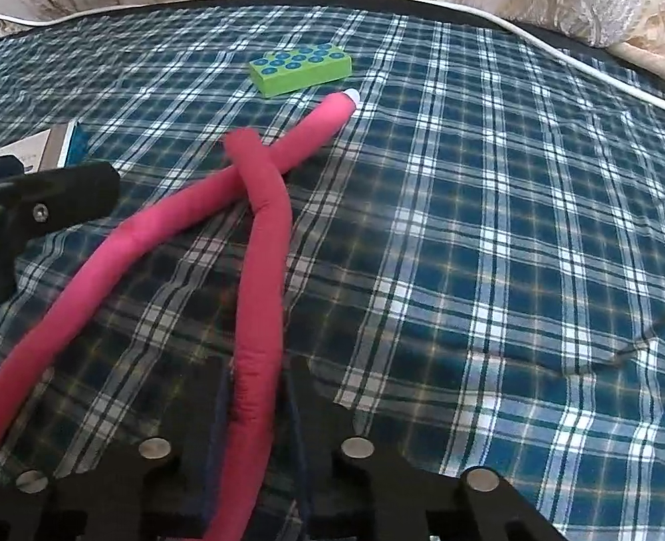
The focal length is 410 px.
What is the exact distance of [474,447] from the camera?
11.5 centimetres

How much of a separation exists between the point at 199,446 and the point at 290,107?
19.4 cm

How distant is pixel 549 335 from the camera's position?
0.139m

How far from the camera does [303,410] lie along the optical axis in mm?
93

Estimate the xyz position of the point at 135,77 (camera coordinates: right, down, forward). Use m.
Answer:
(-0.145, -0.149, 0.261)

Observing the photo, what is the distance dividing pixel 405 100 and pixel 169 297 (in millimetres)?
175

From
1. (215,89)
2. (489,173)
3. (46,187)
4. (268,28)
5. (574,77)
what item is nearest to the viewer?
(46,187)

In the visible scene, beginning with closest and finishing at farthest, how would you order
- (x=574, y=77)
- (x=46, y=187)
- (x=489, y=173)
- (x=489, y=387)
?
(x=46, y=187) → (x=489, y=387) → (x=489, y=173) → (x=574, y=77)

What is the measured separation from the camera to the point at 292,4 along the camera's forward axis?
1.120 feet

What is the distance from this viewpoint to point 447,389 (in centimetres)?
12.7

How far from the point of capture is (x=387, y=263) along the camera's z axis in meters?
0.158

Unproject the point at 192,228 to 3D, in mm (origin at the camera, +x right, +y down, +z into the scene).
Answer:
(-60, -18, 167)

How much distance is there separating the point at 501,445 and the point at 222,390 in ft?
0.289

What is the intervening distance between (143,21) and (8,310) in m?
0.360

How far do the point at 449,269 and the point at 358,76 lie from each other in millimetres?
155

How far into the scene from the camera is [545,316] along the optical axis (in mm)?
144

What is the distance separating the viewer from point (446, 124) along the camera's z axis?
8.45 inches

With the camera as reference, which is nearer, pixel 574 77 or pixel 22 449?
pixel 22 449

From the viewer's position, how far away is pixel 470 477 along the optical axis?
2.84 inches

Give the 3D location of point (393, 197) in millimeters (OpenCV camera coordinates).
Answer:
(28, -32, 179)

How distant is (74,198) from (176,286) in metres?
0.058

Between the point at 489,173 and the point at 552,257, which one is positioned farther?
the point at 489,173

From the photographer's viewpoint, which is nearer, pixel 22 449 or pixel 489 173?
pixel 22 449
